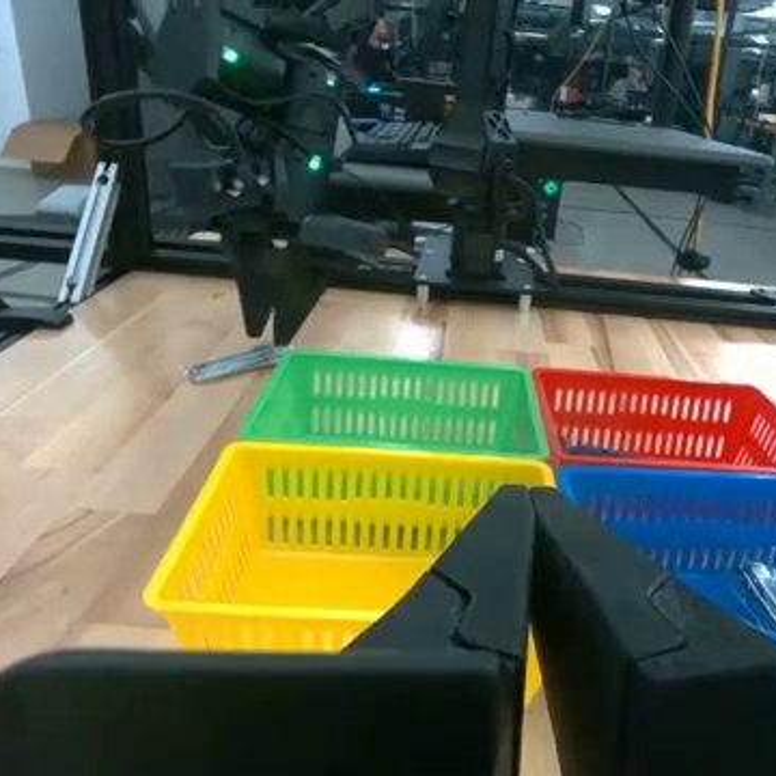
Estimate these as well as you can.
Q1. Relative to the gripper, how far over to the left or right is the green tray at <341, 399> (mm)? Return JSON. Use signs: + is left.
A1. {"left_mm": 94}

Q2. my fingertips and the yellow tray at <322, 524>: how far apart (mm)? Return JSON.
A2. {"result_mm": 250}

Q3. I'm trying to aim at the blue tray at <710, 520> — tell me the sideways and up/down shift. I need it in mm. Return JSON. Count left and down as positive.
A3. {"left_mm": -108, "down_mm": 126}

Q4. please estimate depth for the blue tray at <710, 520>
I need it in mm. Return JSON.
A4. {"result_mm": 349}

